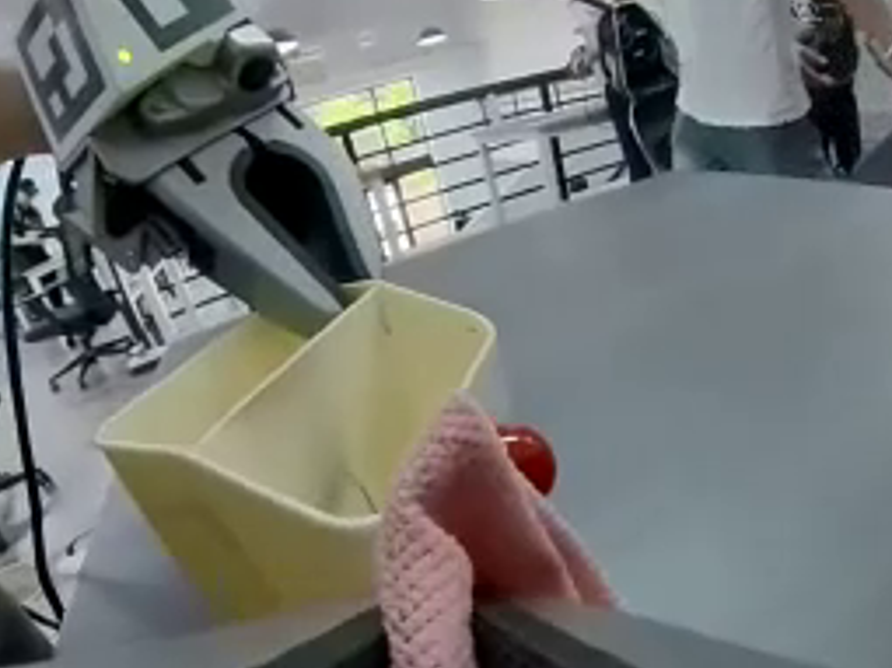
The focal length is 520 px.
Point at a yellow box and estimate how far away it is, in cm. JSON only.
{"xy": [306, 452], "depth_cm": 18.5}
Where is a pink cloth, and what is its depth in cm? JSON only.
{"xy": [466, 529], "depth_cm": 9.8}
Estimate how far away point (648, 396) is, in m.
0.282
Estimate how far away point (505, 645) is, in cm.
8.1
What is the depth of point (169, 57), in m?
0.168
